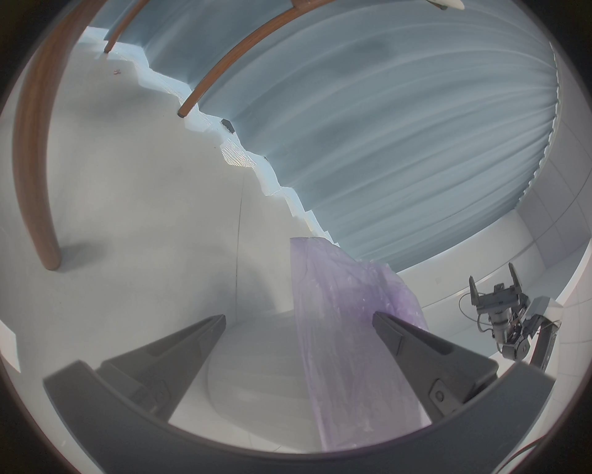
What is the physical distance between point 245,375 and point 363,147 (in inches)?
28.70

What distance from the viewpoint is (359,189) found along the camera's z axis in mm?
739

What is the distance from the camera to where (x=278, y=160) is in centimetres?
58.9

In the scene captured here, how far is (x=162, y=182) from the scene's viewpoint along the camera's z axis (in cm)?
22.4

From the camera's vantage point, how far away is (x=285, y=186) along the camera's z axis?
2.132 ft

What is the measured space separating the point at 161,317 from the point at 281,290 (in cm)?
28.8

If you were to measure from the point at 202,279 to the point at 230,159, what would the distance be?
374 millimetres

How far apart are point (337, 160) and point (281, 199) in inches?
11.16

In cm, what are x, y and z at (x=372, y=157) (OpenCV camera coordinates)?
(34.2, -35.3, 62.6)

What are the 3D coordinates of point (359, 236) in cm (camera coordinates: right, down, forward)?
(44.5, -0.5, 106.4)

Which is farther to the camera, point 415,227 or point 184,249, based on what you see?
point 415,227

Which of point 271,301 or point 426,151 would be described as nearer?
point 271,301

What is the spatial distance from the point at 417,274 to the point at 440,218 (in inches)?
45.60

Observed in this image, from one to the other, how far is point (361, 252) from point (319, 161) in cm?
94.1

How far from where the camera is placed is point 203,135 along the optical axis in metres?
0.365

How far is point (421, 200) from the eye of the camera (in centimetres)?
83.8

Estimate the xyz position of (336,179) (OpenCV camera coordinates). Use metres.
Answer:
(0.190, -0.266, 0.704)

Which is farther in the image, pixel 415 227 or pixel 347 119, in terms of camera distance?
pixel 415 227

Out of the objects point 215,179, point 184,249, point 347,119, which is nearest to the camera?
point 184,249

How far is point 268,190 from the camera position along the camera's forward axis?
1.940 feet

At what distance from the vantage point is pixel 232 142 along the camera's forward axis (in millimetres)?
494

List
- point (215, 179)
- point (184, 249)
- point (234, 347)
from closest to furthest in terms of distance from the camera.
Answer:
1. point (234, 347)
2. point (184, 249)
3. point (215, 179)

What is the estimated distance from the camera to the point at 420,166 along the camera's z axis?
24.99 inches
